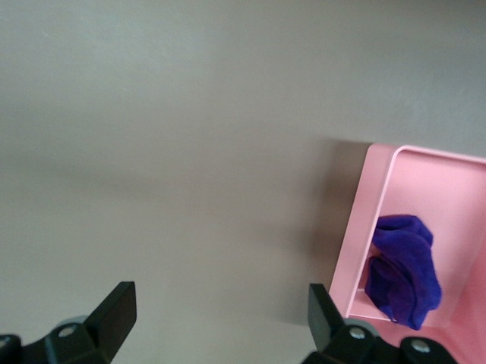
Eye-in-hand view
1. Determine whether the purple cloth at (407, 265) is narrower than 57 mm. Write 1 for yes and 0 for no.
0
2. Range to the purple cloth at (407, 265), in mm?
I'd estimate 422 mm.
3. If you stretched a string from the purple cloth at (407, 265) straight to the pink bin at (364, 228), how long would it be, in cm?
9.6 cm or so.
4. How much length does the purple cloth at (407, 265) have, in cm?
Around 16.5 cm long.
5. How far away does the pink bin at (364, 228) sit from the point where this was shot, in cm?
It's about 39.8 cm away.
